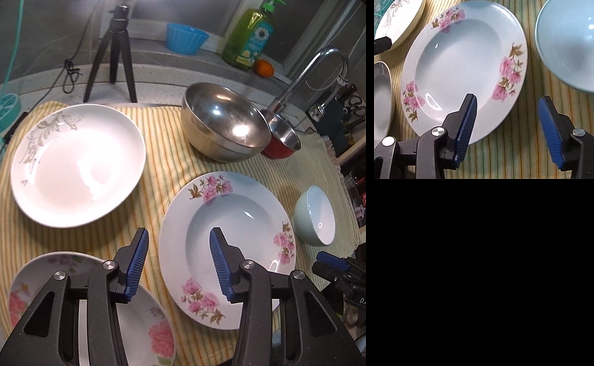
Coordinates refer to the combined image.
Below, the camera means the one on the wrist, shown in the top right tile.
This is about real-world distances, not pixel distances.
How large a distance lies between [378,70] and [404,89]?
0.120 meters

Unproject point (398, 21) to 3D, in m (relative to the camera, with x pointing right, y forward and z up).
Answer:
(-0.226, 0.377, 0.162)

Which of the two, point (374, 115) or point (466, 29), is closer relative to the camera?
point (466, 29)

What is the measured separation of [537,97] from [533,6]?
12.4 cm

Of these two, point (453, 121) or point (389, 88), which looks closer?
point (453, 121)

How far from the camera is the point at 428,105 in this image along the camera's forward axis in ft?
0.772

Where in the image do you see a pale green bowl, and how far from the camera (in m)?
(593, 35), 0.153 m

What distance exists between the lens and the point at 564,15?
0.143 meters

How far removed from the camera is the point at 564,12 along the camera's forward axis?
142 millimetres

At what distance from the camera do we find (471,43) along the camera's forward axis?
236 mm

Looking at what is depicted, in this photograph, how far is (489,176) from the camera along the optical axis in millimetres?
182

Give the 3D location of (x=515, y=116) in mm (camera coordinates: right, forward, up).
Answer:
(33, 186, -30)

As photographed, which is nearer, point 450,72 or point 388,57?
point 450,72

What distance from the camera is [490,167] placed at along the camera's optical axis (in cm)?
18.4

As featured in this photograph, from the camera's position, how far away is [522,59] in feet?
0.560

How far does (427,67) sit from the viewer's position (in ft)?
0.846

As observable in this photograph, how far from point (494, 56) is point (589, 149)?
0.162 m

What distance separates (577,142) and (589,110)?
102mm
